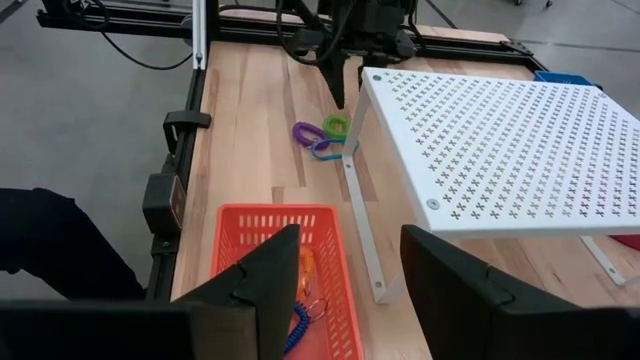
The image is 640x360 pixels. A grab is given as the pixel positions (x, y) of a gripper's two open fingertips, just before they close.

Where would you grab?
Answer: [[389, 279], [394, 309]]

